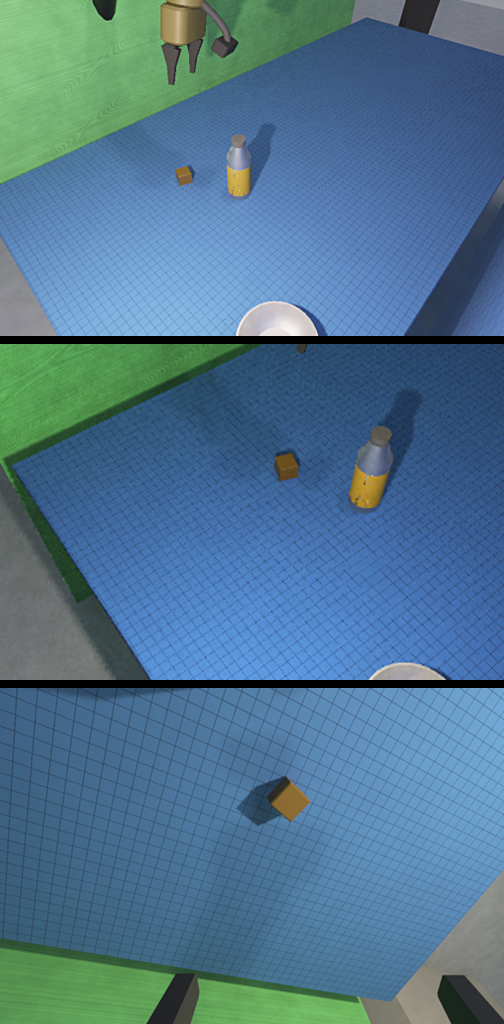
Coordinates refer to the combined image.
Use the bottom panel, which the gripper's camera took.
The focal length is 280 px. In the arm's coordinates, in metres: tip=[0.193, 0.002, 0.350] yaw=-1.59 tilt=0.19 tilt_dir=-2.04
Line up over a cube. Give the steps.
Cube: pixel (287, 799)
Going straight down, the gripper lands at: (256, 785)
Error right in the picture ~ 0.030 m
Error up in the picture ~ -0.009 m
Picture right, in the arm's axes = (cos(yaw), sin(yaw)) = (cos(-1.59), sin(-1.59)) = (-0.019, -1.000)
Picture up, in the arm's axes = (-sin(yaw), cos(yaw)) = (1.000, -0.019)
Move = error right * picture right + error up * picture up = 0.030 * (-0.019, -1.000) + (-0.009) * (1.000, -0.019) = (-0.010, -0.030) m
New position = tip + move = (0.193, 0.002) + (-0.010, -0.030) = (0.183, -0.028) m
Length of the move = sqrt((-0.010)**2 + (-0.030)**2) = 0.032 m
Already lined up (within 0.02 m)? 0.032 >= 0.02, so no
